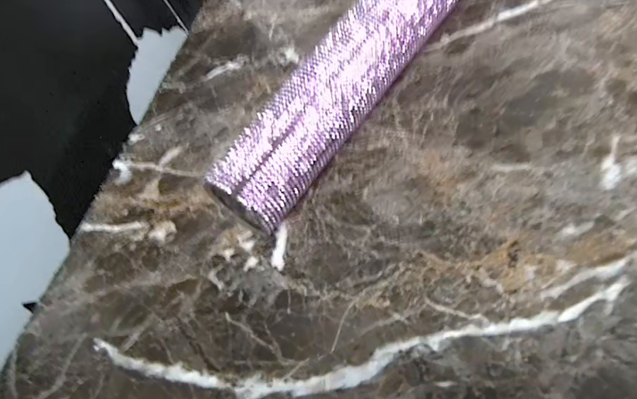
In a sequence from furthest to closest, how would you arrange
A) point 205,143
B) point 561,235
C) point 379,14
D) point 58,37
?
1. point 58,37
2. point 205,143
3. point 379,14
4. point 561,235

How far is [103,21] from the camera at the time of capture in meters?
0.42

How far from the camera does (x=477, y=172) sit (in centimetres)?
21.6

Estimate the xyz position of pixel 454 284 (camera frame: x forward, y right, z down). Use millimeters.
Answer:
(188, 52, 30)

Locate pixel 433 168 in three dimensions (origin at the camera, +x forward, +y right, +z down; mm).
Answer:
(228, 53, -13)

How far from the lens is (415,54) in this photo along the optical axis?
27.1 centimetres

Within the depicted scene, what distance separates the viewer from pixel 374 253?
0.21 metres

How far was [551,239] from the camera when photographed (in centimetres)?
18.0

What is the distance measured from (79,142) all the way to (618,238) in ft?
1.15

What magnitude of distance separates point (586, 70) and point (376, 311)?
14.4cm

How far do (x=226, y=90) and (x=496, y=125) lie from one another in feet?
0.59

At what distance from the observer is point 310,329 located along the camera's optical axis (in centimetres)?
20.7

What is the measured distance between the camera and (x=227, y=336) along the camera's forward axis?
0.22 metres

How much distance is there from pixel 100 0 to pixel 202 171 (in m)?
0.20

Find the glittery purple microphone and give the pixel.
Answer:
[353,70]

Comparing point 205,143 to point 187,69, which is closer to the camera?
point 205,143

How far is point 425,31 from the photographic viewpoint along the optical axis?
269 mm

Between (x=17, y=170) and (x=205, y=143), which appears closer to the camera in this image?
(x=205, y=143)
